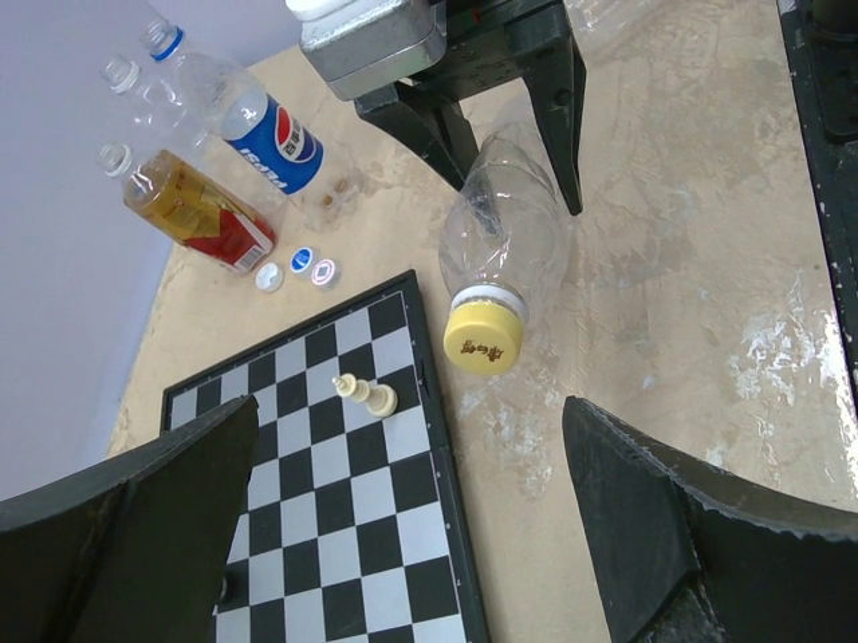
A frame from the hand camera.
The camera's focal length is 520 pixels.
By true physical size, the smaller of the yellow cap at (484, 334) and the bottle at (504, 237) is the yellow cap.
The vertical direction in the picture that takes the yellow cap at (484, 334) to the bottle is up.
